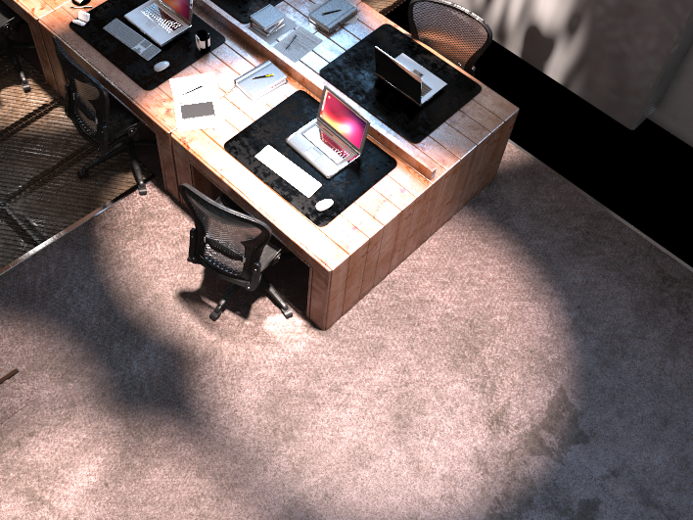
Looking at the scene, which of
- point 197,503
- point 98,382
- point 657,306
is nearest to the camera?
point 197,503

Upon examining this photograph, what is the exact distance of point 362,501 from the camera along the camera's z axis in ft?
16.0

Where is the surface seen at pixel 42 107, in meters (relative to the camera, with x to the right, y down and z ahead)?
(-2.23, -1.12, 6.23)

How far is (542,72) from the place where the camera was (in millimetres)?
6760

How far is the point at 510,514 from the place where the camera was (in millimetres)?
4916

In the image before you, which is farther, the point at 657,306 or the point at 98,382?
the point at 657,306

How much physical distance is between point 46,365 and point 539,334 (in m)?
3.03

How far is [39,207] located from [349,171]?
86.1 inches

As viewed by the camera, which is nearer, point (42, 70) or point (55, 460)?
point (55, 460)

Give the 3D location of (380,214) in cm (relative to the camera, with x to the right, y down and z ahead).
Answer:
(19, -26, 502)

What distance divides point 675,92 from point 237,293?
11.3 ft

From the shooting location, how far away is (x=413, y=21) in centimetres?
572

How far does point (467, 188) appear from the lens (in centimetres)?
578

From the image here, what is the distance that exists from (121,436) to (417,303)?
1980 mm

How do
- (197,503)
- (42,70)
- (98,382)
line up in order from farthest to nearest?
(42,70)
(98,382)
(197,503)

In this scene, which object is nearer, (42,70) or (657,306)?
(657,306)

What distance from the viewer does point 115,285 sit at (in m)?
5.49

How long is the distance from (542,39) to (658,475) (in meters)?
3.13

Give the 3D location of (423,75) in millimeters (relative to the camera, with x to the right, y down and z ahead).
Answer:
(494, -1185, 5561)

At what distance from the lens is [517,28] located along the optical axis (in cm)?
647

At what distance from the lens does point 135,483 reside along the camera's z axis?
4842mm

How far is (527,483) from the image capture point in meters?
5.02

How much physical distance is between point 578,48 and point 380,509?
3.48 meters
